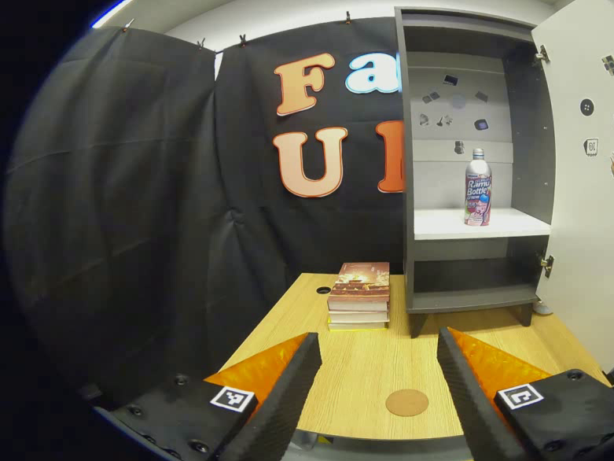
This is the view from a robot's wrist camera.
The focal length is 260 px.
<question>How far is the white shelf at [448, 225] to the surface at [369, 335] in cm? No need to be exact. Answer in JSON.</question>
<answer>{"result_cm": 42}</answer>
<question>Find which of the surface at [495, 180] and the tabletop at [362, 365] lies farther from the camera. Answer in JSON.</question>
<answer>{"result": "surface at [495, 180]"}</answer>
<question>What distance separates the tabletop at [362, 365] from the surface at [249, 255] in cm? No need to be exact. Answer in JSON.</question>
<answer>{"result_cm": 83}</answer>
<question>How far off is the surface at [495, 180] from the surface at [380, 76] in cm? No need to be exact. Answer in JSON.</question>
<answer>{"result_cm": 68}</answer>
